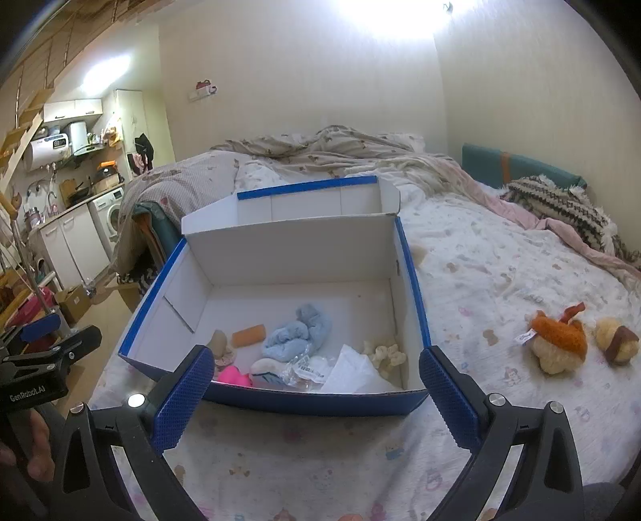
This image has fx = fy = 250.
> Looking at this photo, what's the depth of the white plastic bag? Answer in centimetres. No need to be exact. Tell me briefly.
24 centimetres.
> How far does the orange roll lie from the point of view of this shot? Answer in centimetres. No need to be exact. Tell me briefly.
Maybe 35 centimetres.
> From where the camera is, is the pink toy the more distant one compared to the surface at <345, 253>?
No
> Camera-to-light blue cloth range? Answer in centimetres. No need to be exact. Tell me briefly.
About 30 centimetres.
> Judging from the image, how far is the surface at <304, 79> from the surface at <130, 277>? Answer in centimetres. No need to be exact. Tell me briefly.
Around 160 centimetres.
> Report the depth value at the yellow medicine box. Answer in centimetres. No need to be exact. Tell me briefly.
I can't spot any yellow medicine box.
